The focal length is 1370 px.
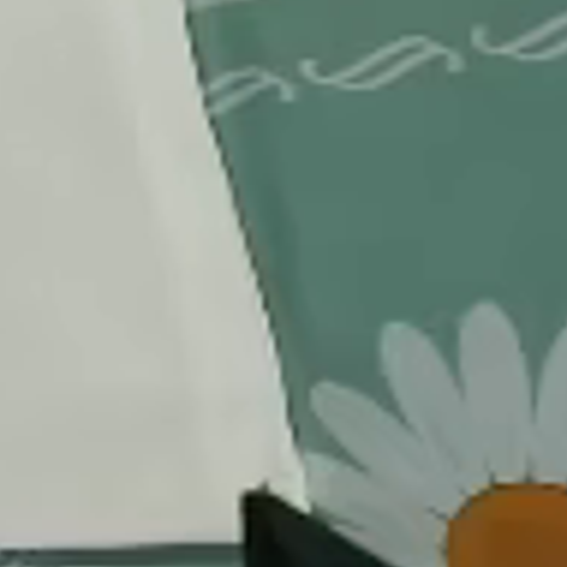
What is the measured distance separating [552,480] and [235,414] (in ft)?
0.241

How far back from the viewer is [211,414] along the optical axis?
0.339 m

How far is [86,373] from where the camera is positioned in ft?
1.120

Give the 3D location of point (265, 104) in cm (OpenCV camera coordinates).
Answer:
(-0.4, -4.1, 31.3)

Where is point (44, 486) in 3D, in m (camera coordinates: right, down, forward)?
(-0.062, 0.054, 0.357)

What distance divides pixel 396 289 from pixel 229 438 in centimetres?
5.7

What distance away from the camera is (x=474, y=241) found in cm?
31.4

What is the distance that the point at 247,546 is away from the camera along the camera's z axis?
0.624 ft

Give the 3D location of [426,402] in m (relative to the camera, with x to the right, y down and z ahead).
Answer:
(0.033, 0.028, 0.329)

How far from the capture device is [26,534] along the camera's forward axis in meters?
0.364

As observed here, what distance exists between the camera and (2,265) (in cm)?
33.8

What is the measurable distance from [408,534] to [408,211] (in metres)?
0.081

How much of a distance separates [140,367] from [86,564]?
6.3 cm

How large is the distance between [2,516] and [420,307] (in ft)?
0.419

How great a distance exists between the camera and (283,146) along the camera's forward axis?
0.315 metres

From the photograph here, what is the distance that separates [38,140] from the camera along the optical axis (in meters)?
0.327

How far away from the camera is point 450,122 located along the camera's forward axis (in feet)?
1.001

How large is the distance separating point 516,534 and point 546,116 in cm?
10.0
